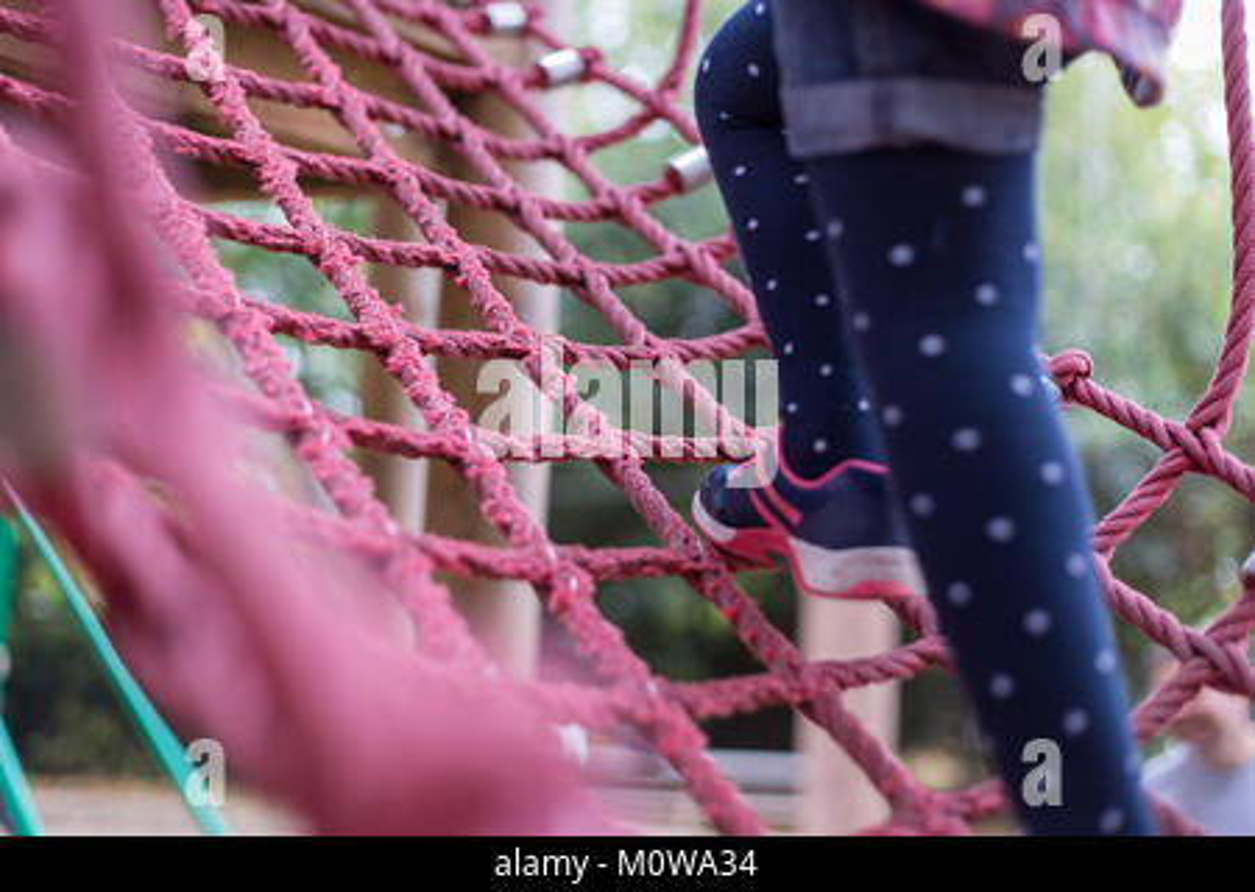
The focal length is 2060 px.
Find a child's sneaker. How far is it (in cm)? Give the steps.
Position in the image: (812, 525)
Edge pixels: (698, 491), (916, 561)
Size in the image = sqrt((916 - 698)^2 + (561 - 491)^2) = 229 px
Actual size ≈ 15.6 cm
Distance from the camera = focal length * actual size / size in the image = 2060 * 15.6 / 229 = 140.3 cm
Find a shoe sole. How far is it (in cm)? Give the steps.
Position in the image: (818, 561)
Edge pixels: (698, 528), (924, 589)
Size in the image = sqrt((924 - 698)^2 + (589 - 528)^2) = 234 px
Actual size ≈ 15.9 cm
Distance from the camera = focal length * actual size / size in the image = 2060 * 15.9 / 234 = 140.0 cm
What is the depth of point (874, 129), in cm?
113.7
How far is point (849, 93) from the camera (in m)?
1.15
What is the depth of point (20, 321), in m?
0.99
